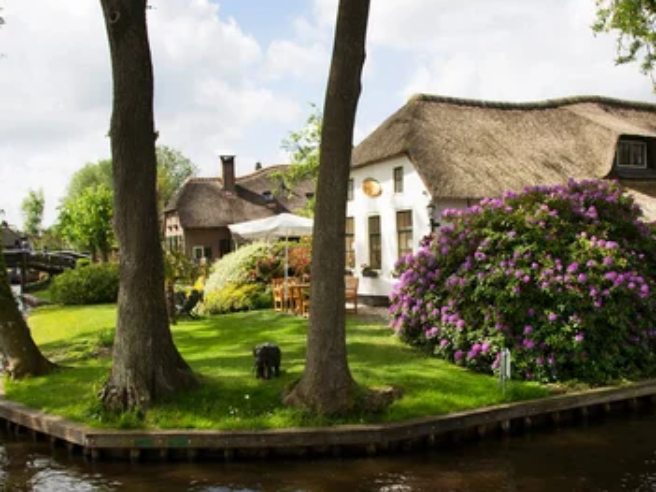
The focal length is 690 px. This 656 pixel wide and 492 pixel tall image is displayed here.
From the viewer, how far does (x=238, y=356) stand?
43.3ft

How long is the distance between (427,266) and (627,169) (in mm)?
13912

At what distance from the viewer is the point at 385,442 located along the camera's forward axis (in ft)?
29.5

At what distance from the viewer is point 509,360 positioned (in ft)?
34.3

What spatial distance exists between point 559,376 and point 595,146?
50.0 feet

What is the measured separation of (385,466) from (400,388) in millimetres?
1883

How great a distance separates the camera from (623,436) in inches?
376

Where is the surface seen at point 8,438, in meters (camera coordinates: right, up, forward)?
(-4.79, -2.92, 10.75)

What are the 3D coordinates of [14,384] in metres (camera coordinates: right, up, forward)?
(-5.37, -2.40, 12.33)

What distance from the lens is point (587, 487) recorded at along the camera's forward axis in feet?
24.9

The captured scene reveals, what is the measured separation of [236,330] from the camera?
1681cm

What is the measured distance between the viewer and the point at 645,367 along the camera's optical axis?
38.1 feet

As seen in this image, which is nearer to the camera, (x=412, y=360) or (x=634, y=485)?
(x=634, y=485)

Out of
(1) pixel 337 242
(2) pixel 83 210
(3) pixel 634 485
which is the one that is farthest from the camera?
(2) pixel 83 210

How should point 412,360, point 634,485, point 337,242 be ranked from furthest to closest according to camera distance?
point 412,360, point 337,242, point 634,485

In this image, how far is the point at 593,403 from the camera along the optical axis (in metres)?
10.5

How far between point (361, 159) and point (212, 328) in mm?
8920

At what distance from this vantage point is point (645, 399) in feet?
36.4

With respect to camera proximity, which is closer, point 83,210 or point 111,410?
point 111,410

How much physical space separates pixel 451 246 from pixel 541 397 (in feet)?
13.1

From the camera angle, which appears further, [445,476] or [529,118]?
[529,118]

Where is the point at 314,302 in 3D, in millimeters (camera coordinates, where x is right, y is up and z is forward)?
(-168, -774, 9463)

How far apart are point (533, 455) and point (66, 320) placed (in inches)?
700
